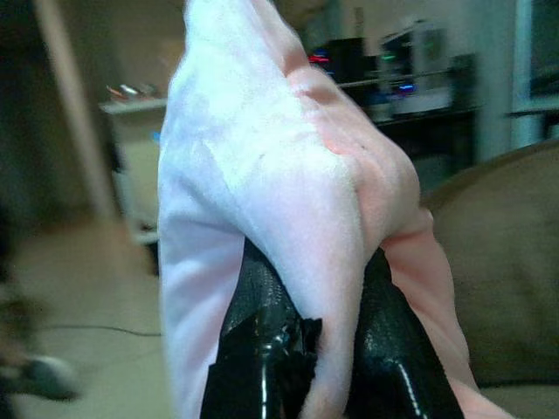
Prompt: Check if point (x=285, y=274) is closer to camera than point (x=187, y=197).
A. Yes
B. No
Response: A

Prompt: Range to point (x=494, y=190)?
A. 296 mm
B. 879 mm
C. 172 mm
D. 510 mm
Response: D

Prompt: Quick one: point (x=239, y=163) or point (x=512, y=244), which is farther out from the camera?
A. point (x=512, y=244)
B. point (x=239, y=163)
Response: A

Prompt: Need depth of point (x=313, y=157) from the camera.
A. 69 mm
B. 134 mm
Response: A

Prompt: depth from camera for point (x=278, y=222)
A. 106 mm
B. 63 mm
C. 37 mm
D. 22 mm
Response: B

